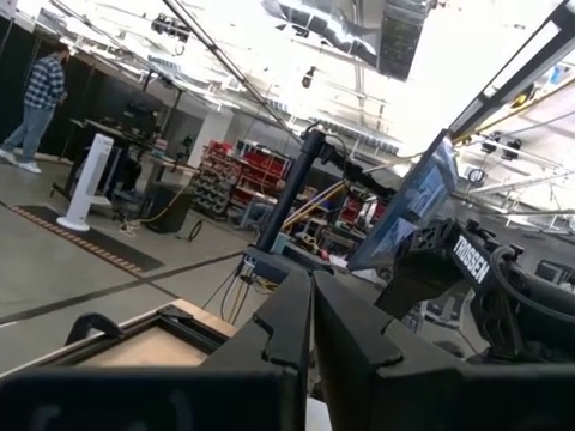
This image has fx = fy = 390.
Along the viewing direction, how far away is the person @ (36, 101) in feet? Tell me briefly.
I'd say 11.1 ft.
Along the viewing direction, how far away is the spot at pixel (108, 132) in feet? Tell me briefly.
I'd say 9.9 ft.
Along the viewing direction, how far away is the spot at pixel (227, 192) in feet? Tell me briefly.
I'd say 14.6 ft.
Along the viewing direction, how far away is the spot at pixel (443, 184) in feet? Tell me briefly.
I'd say 4.0 ft.
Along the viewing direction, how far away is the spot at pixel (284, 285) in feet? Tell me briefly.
I'd say 0.3 ft.
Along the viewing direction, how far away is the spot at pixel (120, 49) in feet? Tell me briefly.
I'd say 13.7 ft.
